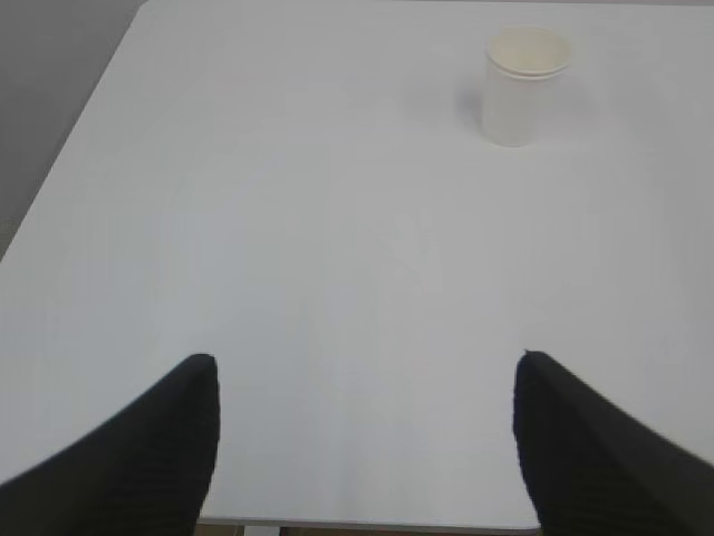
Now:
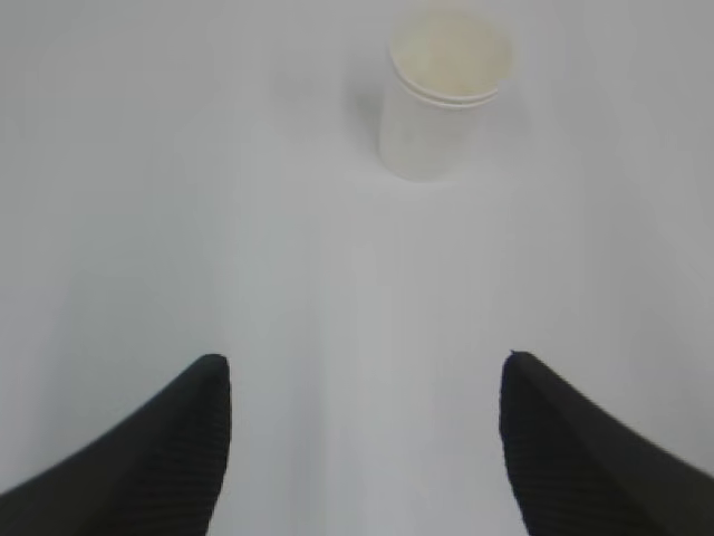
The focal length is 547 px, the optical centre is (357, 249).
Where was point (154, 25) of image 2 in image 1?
[326, 61]
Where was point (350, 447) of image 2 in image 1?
[465, 293]
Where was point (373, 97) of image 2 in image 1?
[475, 97]
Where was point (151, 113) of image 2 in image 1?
[326, 111]
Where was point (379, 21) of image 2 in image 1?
[479, 51]
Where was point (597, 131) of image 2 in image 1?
[650, 113]
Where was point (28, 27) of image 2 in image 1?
[248, 66]
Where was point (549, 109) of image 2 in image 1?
[611, 100]
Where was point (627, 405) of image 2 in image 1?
[672, 280]
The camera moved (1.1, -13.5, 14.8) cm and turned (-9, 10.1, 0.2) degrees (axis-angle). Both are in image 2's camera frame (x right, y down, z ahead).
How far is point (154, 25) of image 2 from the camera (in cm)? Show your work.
Match in image 1: (326, 61)
Lens distortion: small
Corrected for the turn = (326, 61) rotated by (9, -10.1, -0.2) degrees = (220, -48)
Disparity in y = -48 - 25 = -73 px
Pixels from centre = -48 - 249 = -297 px
Depth = (focal length × move down - pixels from centre × move ahead) / disparity = (547 × (-13.5) - (-297) × 14.8) / (-73) = (-7384.5 - (-4395.6)) / (-73) = -2988.9 / (-73) = 40.9 cm
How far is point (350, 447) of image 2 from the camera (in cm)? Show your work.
Match in image 1: (465, 293)
Lens distortion: small
Corrected for the turn = (465, 293) rotated by (9, -10.1, -0.2) degrees = (367, 206)
Disparity in y = 206 - 447 = -241 px
Pixels from centre = 206 - 249 = -43 px
Depth = (focal length × move down - pixels from centre × move ahead) / disparity = (547 × (-13.5) - (-43) × 14.8) / (-241) = (-7384.5 - (-636.4)) / (-241) = -6748.1 / (-241) = 28.0 cm
